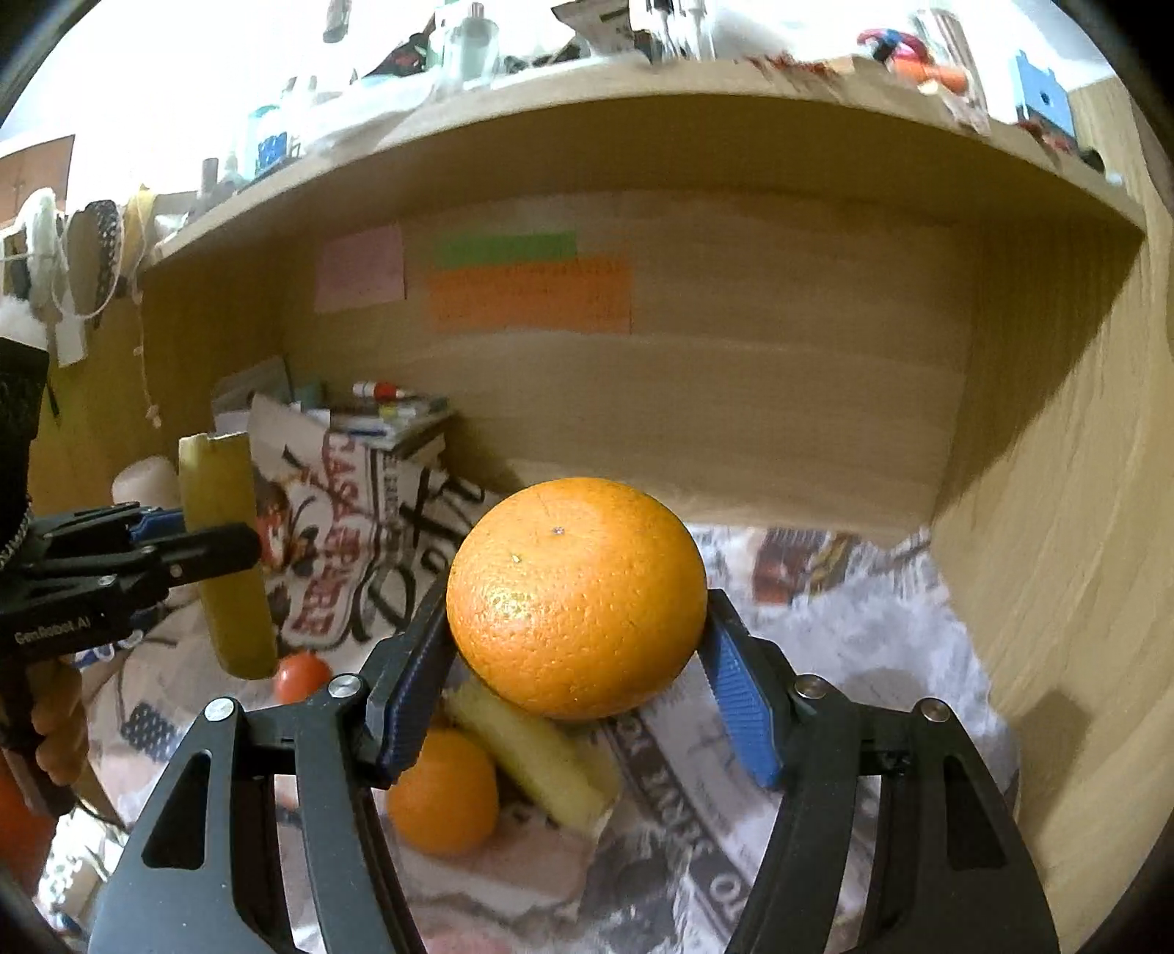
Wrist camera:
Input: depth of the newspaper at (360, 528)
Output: approximately 402 millimeters
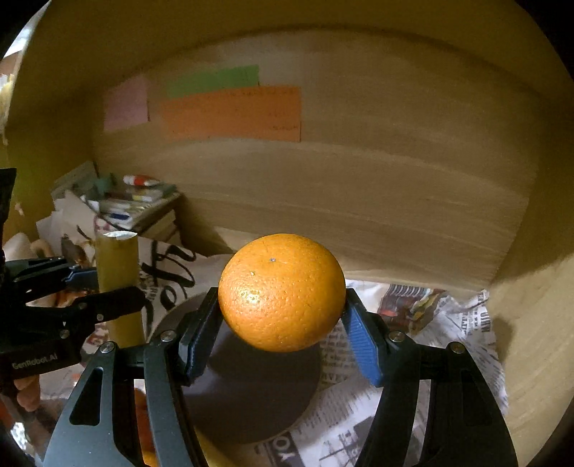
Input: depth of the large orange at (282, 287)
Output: approximately 86 millimeters
